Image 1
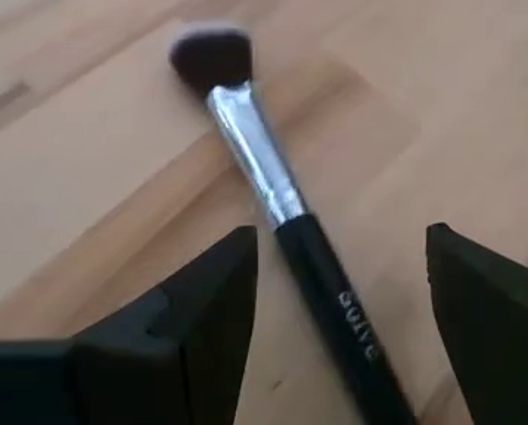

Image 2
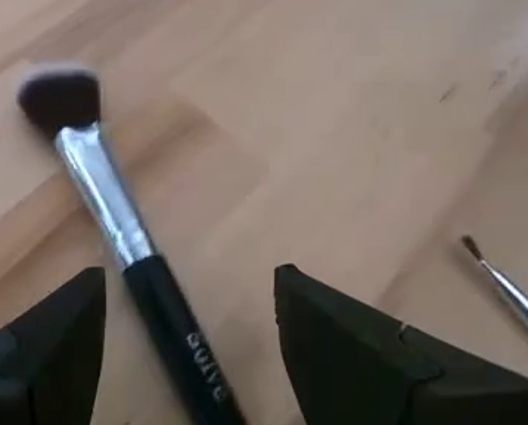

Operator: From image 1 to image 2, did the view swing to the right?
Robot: yes
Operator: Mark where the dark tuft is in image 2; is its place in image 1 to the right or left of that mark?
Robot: right
